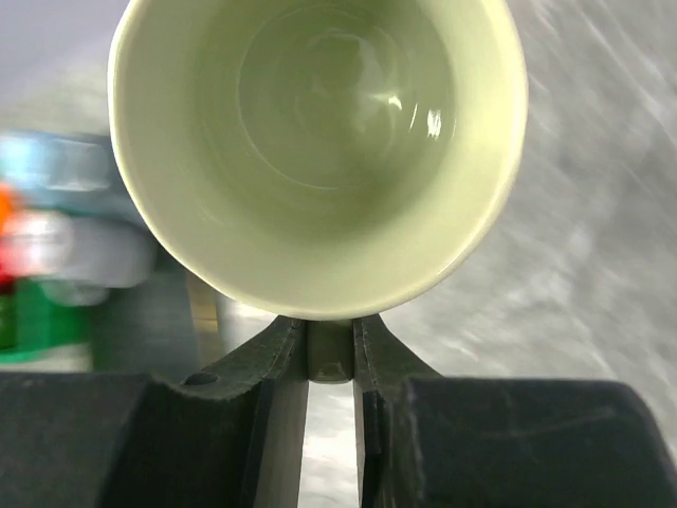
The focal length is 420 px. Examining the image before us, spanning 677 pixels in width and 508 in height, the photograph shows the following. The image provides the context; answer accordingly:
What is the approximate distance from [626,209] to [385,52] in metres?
0.273

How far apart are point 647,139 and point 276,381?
36.9cm

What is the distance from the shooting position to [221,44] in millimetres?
127

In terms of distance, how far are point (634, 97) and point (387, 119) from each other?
282 mm

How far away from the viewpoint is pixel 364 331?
0.105 m

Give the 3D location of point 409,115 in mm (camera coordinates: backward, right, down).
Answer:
(-151, 23, -49)

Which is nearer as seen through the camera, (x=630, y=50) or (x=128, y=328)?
(x=630, y=50)

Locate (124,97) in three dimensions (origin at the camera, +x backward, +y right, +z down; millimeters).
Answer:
(-96, -52, -36)

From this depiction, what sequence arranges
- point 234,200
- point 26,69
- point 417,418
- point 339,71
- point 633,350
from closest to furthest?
point 417,418 < point 234,200 < point 339,71 < point 633,350 < point 26,69

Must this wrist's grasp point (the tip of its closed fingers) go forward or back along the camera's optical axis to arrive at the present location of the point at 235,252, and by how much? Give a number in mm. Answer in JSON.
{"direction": "back", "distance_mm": 35}

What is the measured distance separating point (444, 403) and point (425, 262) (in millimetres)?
73

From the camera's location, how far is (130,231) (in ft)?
1.510

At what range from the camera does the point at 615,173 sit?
32.8cm

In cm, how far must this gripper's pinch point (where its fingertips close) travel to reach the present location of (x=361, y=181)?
4.9

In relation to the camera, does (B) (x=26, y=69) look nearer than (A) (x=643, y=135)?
No

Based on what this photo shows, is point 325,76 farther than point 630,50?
No

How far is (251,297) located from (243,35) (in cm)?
8.8

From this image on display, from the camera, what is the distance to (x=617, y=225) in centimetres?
32.4

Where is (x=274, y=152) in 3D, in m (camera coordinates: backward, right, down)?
(-0.160, -0.028, -0.038)

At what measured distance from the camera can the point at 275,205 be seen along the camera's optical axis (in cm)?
14.7

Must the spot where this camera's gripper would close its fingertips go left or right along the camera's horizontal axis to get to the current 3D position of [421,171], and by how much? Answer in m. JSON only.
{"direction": "right", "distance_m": 0.031}

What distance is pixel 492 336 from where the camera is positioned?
0.349m

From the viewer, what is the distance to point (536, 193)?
13.63 inches

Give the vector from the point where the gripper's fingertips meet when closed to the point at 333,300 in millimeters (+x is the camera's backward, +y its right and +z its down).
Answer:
(44, 2, -6)

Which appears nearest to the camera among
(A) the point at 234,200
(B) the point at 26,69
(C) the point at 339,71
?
(A) the point at 234,200

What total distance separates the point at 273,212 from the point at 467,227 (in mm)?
69

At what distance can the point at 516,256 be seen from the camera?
34.7cm
